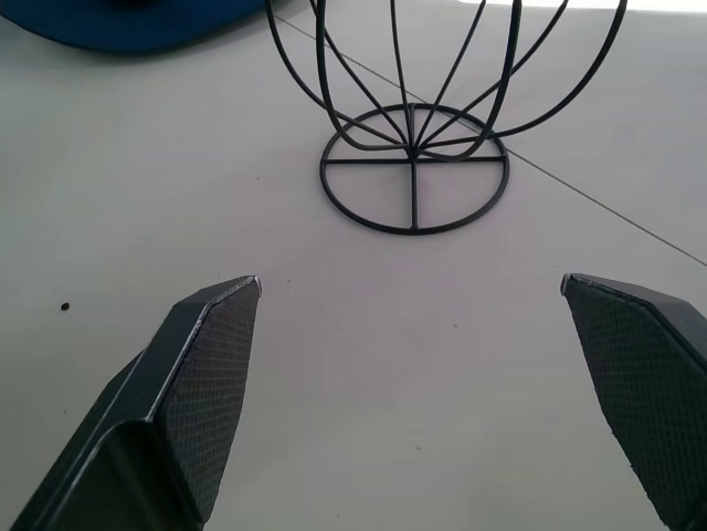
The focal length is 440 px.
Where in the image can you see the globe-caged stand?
(414, 132)

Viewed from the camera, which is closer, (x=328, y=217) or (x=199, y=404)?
(x=199, y=404)

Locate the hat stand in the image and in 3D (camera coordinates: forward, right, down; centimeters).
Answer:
(414,166), at (28.0, 4.3, -6.3)

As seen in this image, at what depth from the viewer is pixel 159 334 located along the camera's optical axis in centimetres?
7.0

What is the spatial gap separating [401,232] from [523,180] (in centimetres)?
8.6

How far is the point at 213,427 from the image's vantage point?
2.87 inches

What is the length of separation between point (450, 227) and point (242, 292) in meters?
0.179

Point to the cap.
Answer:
(143,23)

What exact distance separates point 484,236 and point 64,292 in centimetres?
23.9

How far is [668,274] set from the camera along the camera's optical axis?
0.708ft

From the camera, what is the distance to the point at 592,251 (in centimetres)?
22.9

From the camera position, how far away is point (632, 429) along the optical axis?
0.076 m

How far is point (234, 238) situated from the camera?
0.849ft

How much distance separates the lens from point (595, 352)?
0.088m

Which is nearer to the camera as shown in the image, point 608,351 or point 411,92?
point 608,351

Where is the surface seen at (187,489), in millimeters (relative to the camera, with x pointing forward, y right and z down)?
(63, -24, 33)

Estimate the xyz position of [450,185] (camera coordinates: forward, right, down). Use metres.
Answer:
(0.270, 0.063, -0.049)

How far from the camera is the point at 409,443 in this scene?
0.169m

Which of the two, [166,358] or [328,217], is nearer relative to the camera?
[166,358]

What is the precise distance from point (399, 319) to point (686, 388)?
15.0cm
